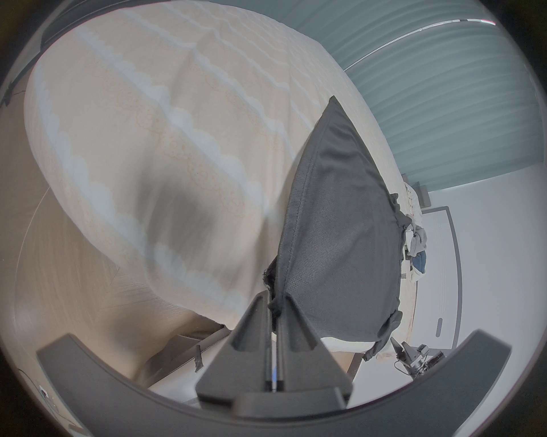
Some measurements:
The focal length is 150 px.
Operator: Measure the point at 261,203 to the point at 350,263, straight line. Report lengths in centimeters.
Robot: I get 15.3 cm.
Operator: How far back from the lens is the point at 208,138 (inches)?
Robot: It's roughly 3.7 in from the lens.
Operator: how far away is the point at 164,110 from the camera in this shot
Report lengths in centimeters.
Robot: Approximately 7.5 cm.
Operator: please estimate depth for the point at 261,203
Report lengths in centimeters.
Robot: Close to 11.5 cm.
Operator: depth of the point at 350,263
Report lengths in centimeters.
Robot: That's 18.3 cm.
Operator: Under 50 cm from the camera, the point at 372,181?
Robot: yep
